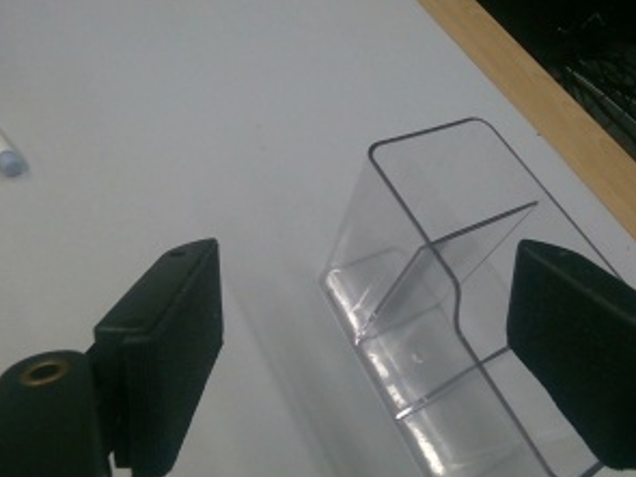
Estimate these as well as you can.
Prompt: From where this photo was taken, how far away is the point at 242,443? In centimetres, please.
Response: roughly 20.7 centimetres

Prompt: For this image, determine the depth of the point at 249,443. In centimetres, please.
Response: roughly 20.7 centimetres

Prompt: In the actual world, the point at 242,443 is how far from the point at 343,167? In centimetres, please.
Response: roughly 17.9 centimetres

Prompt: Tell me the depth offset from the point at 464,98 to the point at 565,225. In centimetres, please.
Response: roughly -19.4 centimetres

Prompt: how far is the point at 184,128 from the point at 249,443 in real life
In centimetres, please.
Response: roughly 19.2 centimetres

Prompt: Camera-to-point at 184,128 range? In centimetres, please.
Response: roughly 29.7 centimetres

